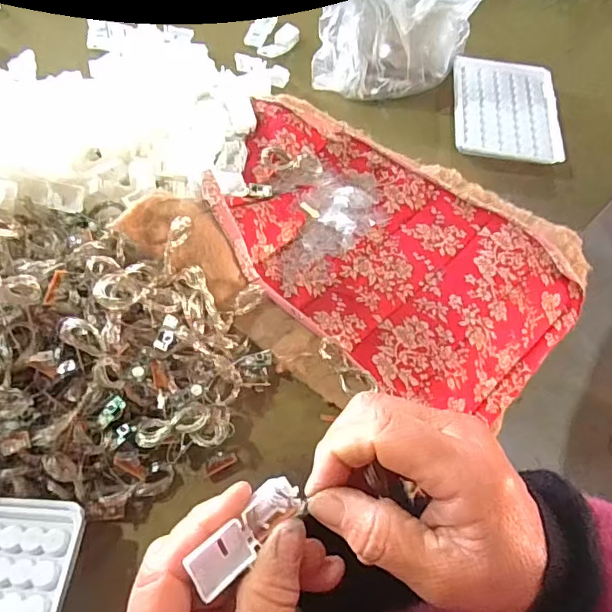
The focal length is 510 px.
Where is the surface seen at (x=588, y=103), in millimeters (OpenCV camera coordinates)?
(293, -211, 530)

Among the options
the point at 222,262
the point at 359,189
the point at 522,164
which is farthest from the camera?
the point at 522,164

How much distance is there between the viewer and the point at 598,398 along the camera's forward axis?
3.667 feet

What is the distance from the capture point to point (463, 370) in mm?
369

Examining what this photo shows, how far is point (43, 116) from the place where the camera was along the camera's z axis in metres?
0.411

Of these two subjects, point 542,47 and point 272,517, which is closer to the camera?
point 272,517

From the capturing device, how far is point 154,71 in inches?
18.73

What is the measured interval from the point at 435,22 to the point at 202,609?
0.463 m

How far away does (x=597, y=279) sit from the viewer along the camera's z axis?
1.246 m

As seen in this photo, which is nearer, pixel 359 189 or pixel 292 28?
pixel 359 189

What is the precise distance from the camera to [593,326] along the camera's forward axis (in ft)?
3.893

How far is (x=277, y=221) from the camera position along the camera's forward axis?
15.59 inches

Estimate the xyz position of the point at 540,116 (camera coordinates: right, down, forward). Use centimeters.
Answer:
(22.4, -18.1, 48.8)

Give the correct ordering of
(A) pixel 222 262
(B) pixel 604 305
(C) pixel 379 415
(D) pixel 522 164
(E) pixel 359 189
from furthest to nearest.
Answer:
(B) pixel 604 305 > (D) pixel 522 164 > (E) pixel 359 189 > (A) pixel 222 262 > (C) pixel 379 415

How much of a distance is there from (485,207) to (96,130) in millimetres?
322

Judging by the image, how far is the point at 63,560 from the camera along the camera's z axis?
0.269 metres

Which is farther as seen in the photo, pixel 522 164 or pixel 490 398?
pixel 522 164

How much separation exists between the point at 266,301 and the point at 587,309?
1095 millimetres

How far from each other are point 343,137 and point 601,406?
3.174 ft

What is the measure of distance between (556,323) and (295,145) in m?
0.262

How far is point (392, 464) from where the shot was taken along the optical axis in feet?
0.704

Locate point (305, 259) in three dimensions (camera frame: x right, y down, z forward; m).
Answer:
(0.000, -0.037, 0.402)

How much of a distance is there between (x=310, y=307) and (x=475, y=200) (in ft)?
0.572
